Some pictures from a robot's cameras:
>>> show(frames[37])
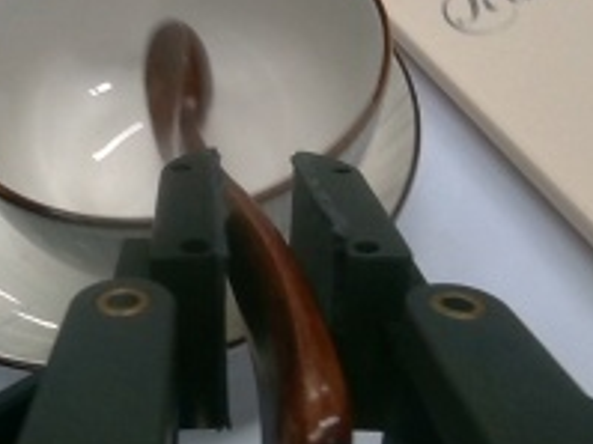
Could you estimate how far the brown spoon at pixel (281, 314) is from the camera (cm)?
9 centimetres
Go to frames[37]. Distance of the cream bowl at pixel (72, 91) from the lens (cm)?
20 centimetres
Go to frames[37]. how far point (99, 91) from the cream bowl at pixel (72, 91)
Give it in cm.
1 centimetre
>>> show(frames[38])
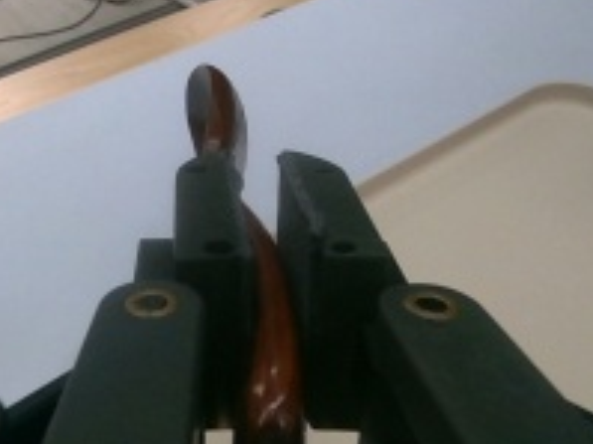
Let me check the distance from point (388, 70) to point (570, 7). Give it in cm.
18 centimetres
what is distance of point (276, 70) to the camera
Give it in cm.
49 centimetres
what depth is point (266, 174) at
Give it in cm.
40 centimetres
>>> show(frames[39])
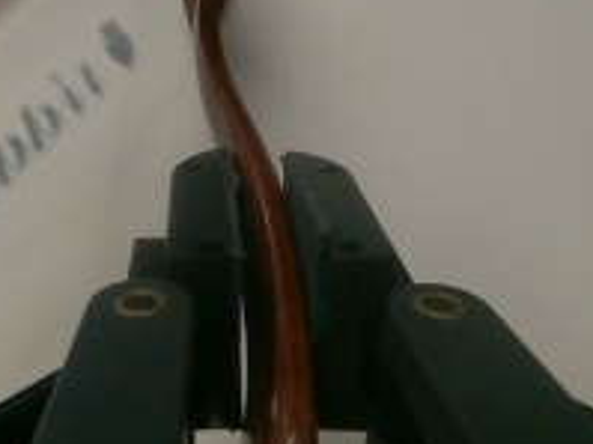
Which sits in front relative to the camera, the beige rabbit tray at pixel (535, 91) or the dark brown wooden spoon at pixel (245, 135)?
the dark brown wooden spoon
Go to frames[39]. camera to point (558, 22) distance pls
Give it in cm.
18 centimetres
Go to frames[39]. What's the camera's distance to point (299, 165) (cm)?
11 centimetres
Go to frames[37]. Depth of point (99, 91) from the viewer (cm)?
21 centimetres
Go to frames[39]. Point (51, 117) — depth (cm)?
18 centimetres
